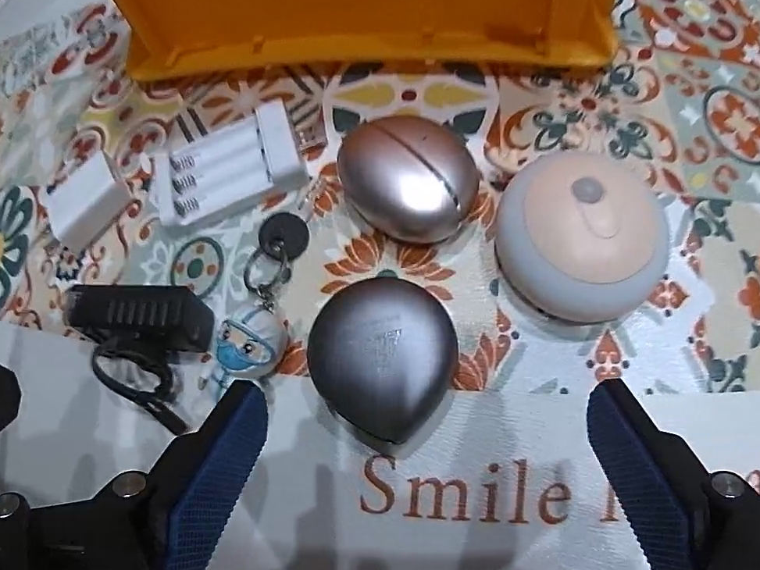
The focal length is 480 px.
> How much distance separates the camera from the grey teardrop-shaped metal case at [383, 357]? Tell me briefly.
The distance from the camera to the grey teardrop-shaped metal case at [383, 357] is 16.3 cm.
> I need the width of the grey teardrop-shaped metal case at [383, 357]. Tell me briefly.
The estimated width of the grey teardrop-shaped metal case at [383, 357] is 5.4 cm.
